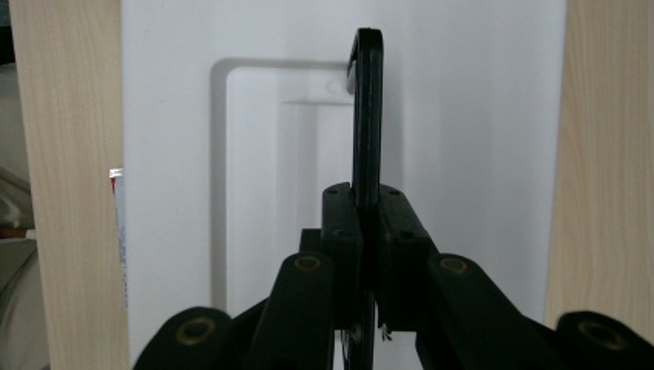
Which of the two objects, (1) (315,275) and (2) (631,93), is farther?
(2) (631,93)

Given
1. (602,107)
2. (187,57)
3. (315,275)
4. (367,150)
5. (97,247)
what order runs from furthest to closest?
(602,107)
(97,247)
(187,57)
(367,150)
(315,275)

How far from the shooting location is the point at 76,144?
27.7 centimetres

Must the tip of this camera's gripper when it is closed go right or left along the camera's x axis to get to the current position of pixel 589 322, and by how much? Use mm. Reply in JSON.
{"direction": "right", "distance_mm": 36}

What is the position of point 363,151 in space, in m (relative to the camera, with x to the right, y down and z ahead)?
(0.010, -0.009, 0.091)

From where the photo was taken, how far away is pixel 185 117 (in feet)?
0.513

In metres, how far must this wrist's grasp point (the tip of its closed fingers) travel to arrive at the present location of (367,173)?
0.024

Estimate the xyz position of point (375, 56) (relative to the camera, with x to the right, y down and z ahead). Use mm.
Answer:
(13, -33, 86)

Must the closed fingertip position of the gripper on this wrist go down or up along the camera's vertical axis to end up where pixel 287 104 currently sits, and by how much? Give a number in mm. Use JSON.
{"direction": "up", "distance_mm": 47}

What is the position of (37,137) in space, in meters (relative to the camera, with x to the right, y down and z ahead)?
(-0.237, -0.040, 0.273)

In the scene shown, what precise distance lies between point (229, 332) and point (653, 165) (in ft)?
1.511

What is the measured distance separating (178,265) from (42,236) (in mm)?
199

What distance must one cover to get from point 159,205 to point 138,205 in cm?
1.0

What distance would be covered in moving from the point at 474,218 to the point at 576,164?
250 millimetres

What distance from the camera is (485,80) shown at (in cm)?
15.6

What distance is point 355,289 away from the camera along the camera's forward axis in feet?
0.256

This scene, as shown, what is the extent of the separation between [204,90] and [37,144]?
0.710ft

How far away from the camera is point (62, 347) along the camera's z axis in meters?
0.285

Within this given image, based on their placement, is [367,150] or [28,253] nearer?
[367,150]

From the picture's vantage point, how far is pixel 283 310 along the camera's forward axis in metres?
0.058

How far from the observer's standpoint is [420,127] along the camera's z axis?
0.520 feet

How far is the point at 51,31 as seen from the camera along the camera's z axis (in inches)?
10.63

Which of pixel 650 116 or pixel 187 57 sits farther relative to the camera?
pixel 650 116

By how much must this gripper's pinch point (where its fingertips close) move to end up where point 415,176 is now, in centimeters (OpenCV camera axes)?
(3.4, -1.3, 4.9)

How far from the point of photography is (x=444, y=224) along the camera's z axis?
16.4 centimetres

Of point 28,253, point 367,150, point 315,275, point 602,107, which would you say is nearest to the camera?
point 315,275

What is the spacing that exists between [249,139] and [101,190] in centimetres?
19.6
